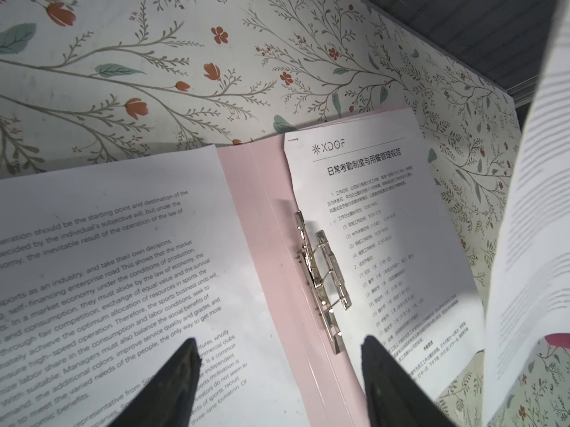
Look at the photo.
Estimate depth: the spot at (x=304, y=252). -> Around 21.8 cm.
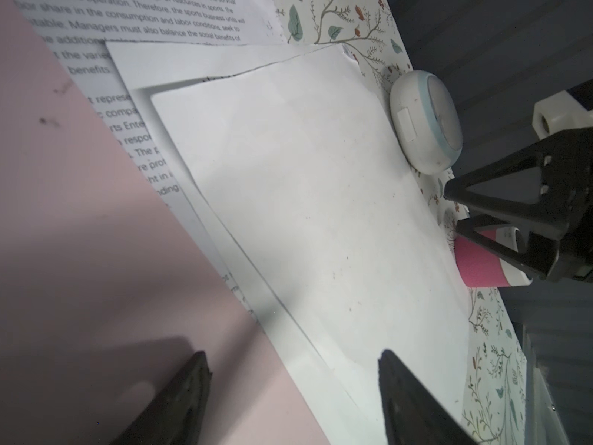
Estimate depth: the spot at (x=548, y=264). -> Around 22.1 cm.
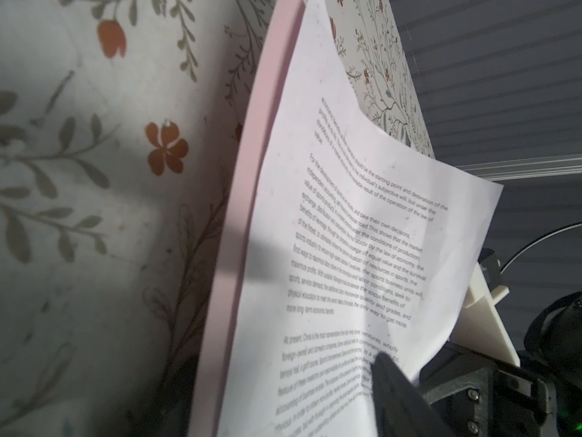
Estimate depth: the spot at (x=175, y=342). -> Around 9.5 cm.
